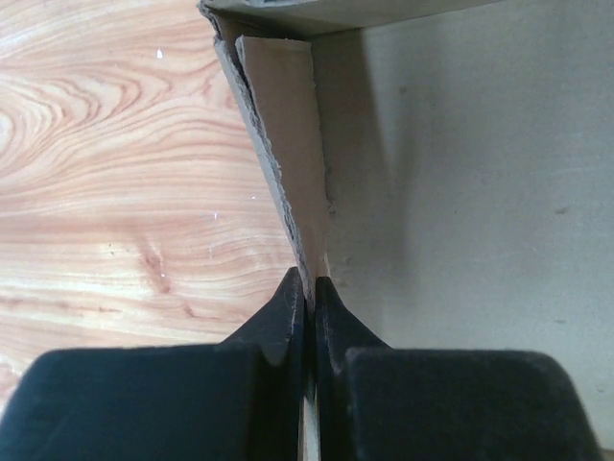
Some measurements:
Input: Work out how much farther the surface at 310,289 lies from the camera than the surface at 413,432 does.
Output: 0.087 m
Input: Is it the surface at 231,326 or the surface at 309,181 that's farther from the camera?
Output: the surface at 231,326
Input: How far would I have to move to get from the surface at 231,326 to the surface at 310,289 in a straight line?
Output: 0.114 m
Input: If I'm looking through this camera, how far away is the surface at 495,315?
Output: 0.157 m
